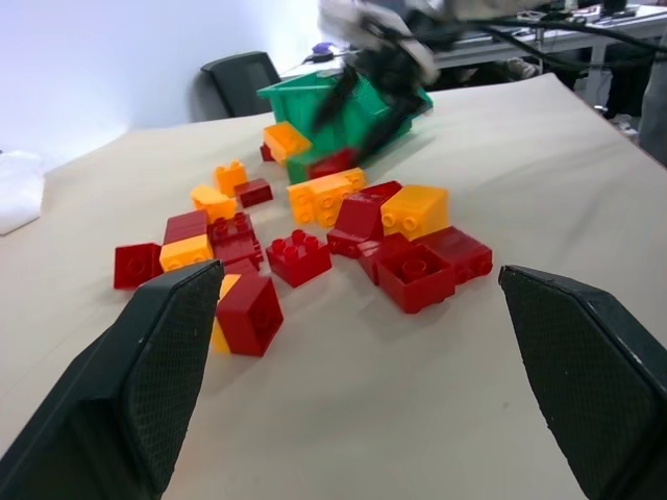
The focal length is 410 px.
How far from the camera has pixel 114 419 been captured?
0.188ft

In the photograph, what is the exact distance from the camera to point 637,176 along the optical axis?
32.6cm

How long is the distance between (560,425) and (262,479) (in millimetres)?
122

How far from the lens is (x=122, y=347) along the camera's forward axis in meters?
0.062

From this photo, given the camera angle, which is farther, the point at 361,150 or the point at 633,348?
the point at 361,150

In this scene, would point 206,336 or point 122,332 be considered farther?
point 206,336

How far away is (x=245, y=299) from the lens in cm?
20.9

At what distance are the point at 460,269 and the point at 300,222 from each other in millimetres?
160

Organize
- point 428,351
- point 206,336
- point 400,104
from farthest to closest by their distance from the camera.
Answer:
point 400,104, point 428,351, point 206,336

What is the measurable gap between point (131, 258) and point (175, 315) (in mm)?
242

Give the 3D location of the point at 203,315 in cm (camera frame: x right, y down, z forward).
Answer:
(-2.8, 1.4, 8.9)

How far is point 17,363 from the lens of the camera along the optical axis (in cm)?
25.5

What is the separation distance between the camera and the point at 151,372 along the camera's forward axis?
64 mm

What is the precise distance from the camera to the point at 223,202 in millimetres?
333

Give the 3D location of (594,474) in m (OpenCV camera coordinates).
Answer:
(0.043, 0.037, 0.067)

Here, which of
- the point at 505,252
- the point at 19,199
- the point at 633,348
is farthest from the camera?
the point at 19,199

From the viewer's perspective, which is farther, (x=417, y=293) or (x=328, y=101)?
(x=328, y=101)

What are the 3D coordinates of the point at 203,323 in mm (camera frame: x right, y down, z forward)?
(-28, 16, 89)

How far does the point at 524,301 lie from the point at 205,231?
0.230 m

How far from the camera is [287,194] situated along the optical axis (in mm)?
416

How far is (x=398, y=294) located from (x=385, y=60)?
208 mm

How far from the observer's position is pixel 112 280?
32.4cm

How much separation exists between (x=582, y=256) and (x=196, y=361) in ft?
0.803
